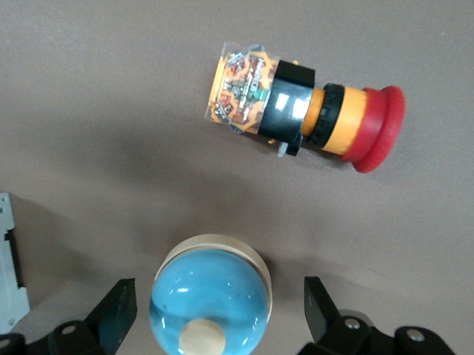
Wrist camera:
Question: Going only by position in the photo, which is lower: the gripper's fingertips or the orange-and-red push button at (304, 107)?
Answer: the gripper's fingertips

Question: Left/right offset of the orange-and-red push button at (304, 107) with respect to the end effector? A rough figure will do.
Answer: 4 cm to the right

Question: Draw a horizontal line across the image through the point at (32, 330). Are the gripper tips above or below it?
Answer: above

